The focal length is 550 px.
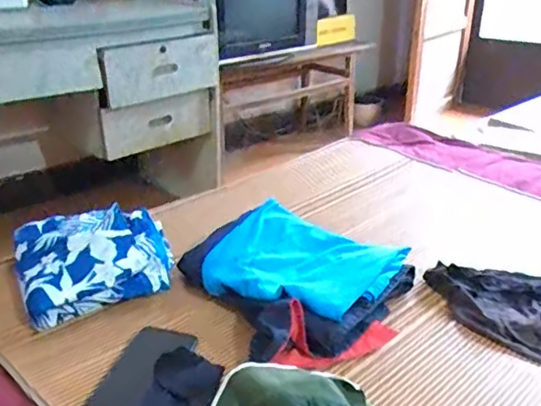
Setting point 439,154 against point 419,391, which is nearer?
point 419,391

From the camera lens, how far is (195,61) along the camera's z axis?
5.309 ft

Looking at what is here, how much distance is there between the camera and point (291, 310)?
666 millimetres

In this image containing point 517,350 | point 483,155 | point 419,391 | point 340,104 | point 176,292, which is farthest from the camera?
point 340,104

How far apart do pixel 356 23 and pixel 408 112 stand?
19.48 inches

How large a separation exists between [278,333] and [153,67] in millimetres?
1040

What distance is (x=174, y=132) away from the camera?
1737mm

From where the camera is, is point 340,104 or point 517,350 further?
point 340,104

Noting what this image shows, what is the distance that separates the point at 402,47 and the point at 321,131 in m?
0.61

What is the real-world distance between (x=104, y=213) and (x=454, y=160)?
824mm

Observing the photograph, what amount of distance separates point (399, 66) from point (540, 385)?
229.5 cm

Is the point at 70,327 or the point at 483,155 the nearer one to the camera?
the point at 70,327

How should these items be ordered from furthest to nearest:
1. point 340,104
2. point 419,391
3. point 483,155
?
point 340,104 → point 483,155 → point 419,391

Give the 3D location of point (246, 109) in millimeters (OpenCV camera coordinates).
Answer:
(-104, -401, 2375)

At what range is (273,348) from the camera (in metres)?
0.64

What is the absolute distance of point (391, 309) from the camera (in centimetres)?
77.9

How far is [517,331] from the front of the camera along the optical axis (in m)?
0.73

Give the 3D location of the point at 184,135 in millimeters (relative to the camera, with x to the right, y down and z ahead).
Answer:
(-278, -219, 1796)

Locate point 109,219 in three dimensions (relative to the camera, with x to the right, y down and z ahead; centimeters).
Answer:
(-24.9, 2.6, 85.5)

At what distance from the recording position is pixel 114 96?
1.45 meters

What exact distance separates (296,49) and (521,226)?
129.7 centimetres

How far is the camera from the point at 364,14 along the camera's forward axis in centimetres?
250.4

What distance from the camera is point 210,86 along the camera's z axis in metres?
1.71
